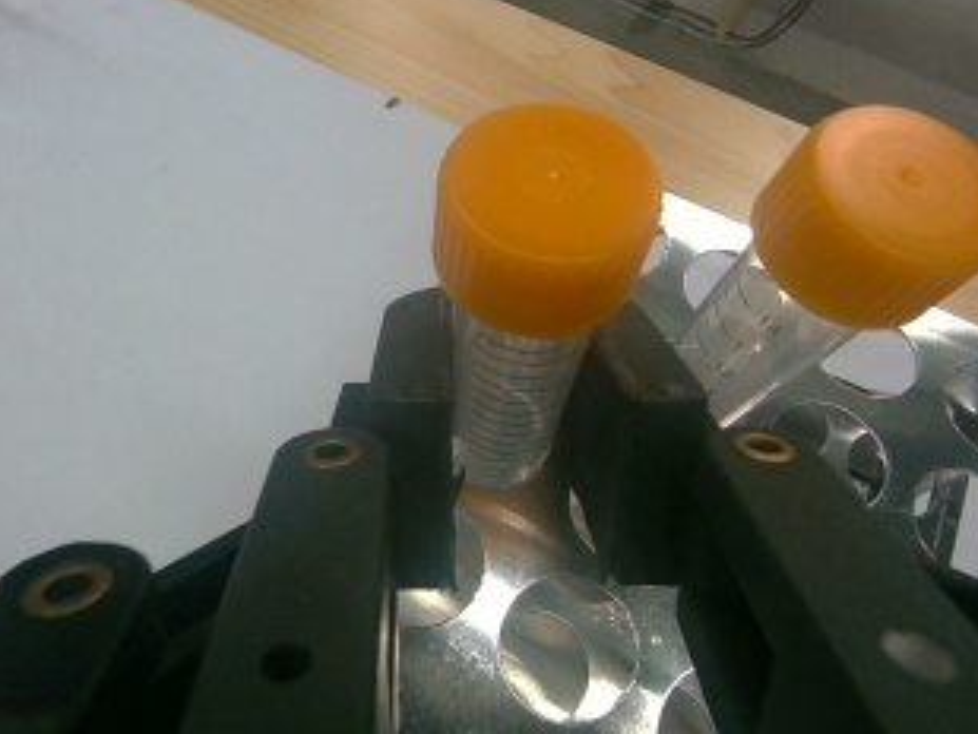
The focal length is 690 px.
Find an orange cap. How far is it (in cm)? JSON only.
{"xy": [881, 210], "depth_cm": 6.2}
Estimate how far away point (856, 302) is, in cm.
6.6
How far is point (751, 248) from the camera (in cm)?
7.8
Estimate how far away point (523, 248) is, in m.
0.053
